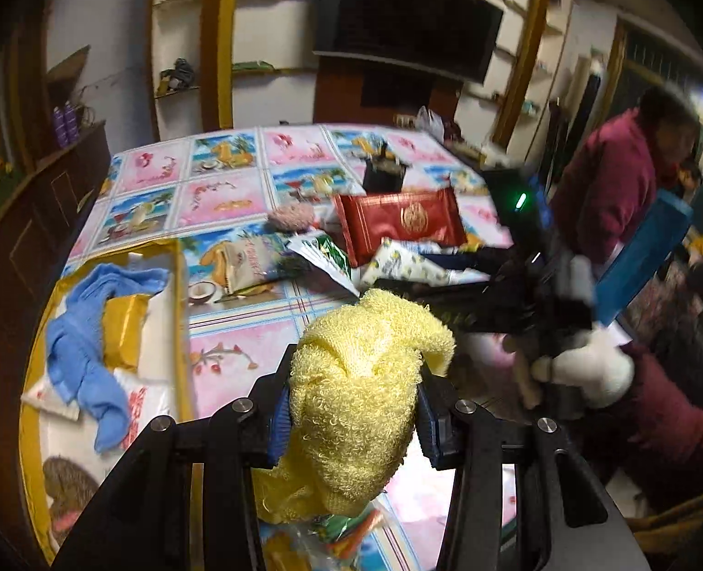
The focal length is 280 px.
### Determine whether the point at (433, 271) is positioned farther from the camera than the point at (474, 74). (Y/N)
N

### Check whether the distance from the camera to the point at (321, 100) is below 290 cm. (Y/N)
Y

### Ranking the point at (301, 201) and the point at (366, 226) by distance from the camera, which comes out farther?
The point at (301, 201)

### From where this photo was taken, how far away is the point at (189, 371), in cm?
18 cm

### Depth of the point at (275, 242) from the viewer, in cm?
30 cm

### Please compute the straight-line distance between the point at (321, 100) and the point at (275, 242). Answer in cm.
149 cm

